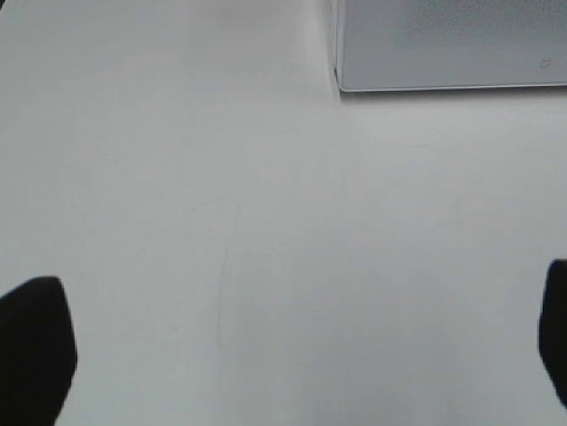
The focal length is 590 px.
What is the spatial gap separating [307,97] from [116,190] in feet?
0.616

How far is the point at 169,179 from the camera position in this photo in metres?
0.487

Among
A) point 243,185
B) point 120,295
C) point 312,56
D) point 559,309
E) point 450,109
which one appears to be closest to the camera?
point 559,309

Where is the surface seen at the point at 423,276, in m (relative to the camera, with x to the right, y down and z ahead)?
(0.099, 0.045, 0.417)

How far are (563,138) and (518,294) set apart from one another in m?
0.166

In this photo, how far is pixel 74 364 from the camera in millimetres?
128

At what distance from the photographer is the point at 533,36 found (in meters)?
0.481

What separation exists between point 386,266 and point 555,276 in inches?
12.23

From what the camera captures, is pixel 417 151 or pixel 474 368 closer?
pixel 474 368

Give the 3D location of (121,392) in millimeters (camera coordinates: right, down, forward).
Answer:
(-99, 110, 378)

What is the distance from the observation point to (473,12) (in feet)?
1.514

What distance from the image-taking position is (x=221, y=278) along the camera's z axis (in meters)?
0.425

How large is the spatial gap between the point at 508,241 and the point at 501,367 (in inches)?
3.90

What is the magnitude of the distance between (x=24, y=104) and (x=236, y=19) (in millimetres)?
224

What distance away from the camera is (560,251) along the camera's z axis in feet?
1.390

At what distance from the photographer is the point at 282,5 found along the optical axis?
636 millimetres

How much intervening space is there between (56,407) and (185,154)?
1.303 feet

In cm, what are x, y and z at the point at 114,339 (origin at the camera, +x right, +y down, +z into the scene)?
(-11.0, 8.2, 40.0)

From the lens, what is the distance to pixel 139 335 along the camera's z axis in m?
0.401

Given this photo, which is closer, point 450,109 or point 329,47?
point 450,109

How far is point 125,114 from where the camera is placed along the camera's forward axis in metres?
0.539

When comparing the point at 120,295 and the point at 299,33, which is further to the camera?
the point at 299,33

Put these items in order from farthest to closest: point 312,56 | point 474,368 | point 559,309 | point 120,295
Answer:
point 312,56 > point 120,295 > point 474,368 > point 559,309
